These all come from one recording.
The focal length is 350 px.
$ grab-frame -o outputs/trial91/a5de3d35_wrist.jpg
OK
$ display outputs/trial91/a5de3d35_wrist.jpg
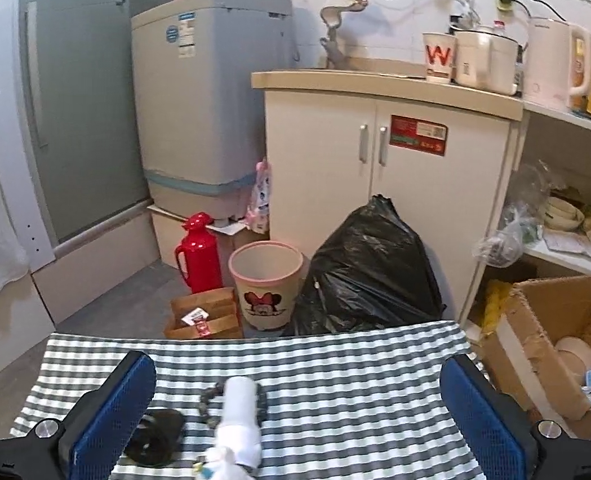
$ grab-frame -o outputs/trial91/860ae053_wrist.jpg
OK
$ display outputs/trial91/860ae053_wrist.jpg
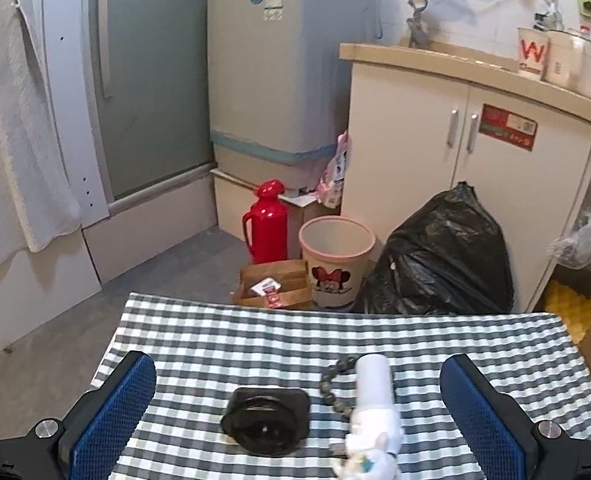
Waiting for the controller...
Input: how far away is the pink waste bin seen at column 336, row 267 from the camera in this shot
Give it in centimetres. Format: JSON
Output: {"value_cm": 101.0}
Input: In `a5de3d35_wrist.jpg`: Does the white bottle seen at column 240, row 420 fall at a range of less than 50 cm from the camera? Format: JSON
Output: {"value": true}
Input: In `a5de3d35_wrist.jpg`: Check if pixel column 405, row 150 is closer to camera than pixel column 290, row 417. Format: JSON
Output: {"value": false}
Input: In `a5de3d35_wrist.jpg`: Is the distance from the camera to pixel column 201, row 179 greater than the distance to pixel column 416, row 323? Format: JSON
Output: {"value": true}
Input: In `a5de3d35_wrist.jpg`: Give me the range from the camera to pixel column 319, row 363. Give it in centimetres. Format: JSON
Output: {"value_cm": 39.0}
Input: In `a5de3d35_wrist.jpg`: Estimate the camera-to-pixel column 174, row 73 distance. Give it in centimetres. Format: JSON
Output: {"value_cm": 98.1}
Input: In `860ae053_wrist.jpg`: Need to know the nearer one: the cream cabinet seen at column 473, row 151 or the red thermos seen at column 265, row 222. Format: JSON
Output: {"value": "cream cabinet"}
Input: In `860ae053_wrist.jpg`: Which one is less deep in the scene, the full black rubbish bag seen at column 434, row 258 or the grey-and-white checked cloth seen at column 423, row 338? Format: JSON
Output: {"value": "grey-and-white checked cloth"}
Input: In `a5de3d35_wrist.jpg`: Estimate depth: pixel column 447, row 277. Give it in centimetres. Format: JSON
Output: {"value_cm": 90.2}
